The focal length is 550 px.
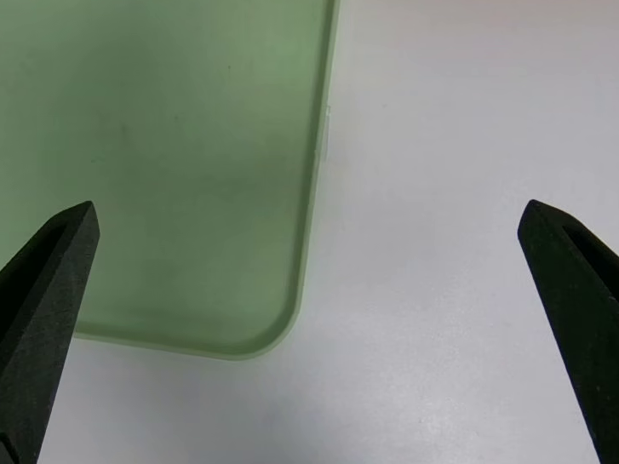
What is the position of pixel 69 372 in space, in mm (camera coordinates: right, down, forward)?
(-134, 78, 294)

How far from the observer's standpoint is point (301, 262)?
30.1cm

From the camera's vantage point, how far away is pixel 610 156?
31.6 centimetres

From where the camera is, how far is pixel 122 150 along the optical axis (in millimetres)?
303

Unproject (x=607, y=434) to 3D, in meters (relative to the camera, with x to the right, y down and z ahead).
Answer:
(0.047, 0.032, 0.090)

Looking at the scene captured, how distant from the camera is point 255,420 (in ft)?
0.974

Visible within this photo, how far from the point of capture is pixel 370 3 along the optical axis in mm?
316

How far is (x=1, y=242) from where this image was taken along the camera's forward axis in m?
0.296

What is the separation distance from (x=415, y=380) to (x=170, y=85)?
0.212 m

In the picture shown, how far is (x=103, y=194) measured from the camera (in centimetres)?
30.1

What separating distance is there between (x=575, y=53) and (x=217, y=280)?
23.4cm

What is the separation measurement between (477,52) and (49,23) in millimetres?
243

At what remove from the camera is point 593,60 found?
0.319m

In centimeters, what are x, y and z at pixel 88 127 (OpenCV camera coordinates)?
(-12.5, -5.9, 30.3)

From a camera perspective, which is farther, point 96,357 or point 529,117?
point 529,117

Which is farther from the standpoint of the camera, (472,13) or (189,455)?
(472,13)

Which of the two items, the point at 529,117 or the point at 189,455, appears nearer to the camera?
the point at 189,455

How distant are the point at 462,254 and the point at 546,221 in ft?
0.649

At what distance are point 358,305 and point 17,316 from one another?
9.29 inches

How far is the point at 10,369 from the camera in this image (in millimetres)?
72

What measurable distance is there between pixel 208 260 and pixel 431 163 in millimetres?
134
